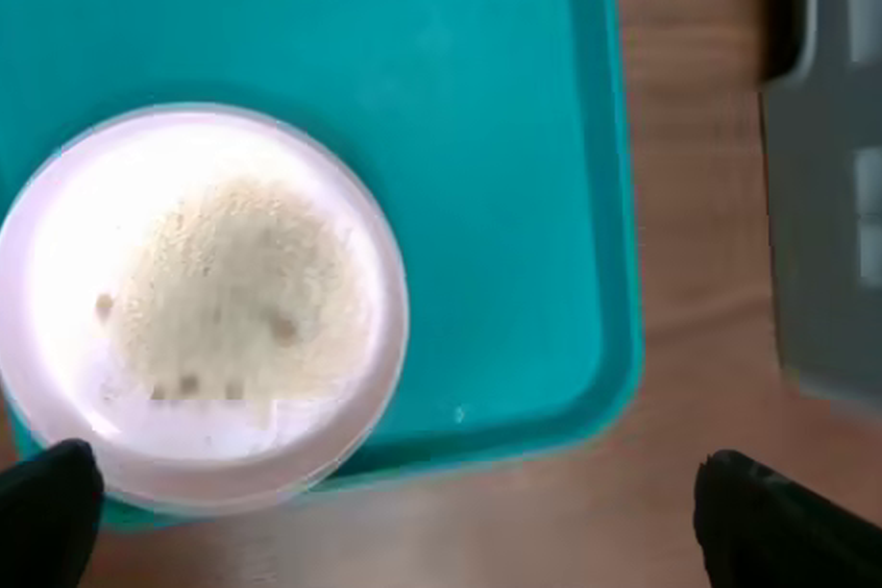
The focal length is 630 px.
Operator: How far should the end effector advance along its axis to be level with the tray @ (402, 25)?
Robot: 9.5 inches
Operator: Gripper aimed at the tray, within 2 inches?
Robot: Yes
